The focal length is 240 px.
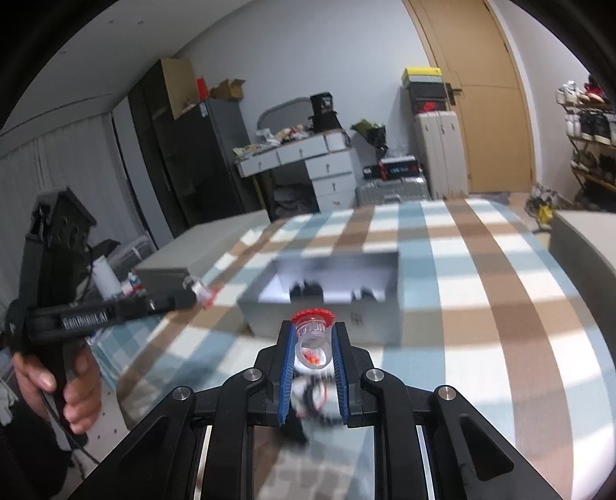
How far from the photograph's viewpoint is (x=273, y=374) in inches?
3.13

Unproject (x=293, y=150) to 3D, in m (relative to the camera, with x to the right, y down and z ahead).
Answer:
(-0.162, -0.879, 1.638)

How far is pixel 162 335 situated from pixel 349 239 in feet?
1.370

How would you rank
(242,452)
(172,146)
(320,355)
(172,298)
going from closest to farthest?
(242,452), (320,355), (172,298), (172,146)

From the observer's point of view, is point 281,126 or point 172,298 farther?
point 281,126

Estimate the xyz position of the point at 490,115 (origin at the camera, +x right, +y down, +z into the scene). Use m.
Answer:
(1.528, -1.322, 1.303)

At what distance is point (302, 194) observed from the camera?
204.4cm

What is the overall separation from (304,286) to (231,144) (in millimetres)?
2115

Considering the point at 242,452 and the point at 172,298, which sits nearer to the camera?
the point at 242,452

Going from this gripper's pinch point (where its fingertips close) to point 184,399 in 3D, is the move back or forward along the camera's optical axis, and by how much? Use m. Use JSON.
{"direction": "back", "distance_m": 0.067}

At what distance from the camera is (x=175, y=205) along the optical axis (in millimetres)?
2373

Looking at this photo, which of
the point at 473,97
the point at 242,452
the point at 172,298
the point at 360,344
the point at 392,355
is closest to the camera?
the point at 242,452

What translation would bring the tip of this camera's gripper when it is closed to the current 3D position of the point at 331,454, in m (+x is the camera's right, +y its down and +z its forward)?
(0.012, 0.112, 0.016)

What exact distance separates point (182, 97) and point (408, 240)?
2.703 metres

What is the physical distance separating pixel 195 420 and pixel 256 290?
0.248 m

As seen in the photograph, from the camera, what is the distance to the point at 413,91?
4.046 feet

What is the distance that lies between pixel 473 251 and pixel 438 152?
134.1cm

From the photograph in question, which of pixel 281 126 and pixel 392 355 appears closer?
pixel 392 355

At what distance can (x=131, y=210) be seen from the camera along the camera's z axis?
2.540 m

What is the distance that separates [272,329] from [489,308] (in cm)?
26.4

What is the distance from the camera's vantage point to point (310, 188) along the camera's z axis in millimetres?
2049

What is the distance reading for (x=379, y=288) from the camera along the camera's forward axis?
30.8cm

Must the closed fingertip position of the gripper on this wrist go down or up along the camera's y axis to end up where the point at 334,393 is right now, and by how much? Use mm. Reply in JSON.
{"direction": "down", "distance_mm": 81}

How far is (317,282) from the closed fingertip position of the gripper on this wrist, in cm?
20.6

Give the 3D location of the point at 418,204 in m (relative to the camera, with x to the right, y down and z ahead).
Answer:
(0.279, -0.169, 0.578)

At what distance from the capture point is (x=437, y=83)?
43.46 inches

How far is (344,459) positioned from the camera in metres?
0.139
